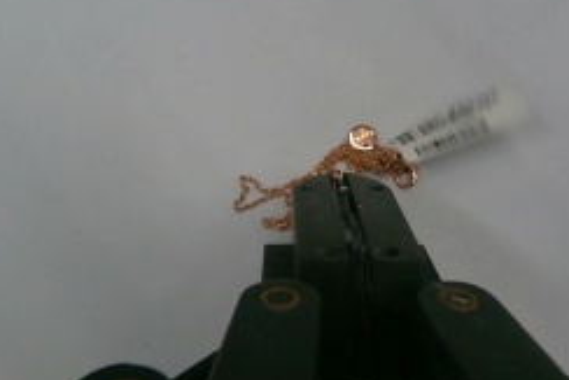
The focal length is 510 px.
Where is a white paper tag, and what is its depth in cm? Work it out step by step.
Position in the image: (490, 113)
Opposite edges: (398, 151), (524, 99)
Size in pixels = √((524 - 398)² + (151 - 99)²) = 136 px
Physical size ≈ 3.5 cm
Distance = focal length × physical size / size in pixels = 510 × 3.5 / 136 = 13.1 cm
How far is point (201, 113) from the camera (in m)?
0.134
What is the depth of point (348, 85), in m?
0.134
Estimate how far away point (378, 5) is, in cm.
13.9
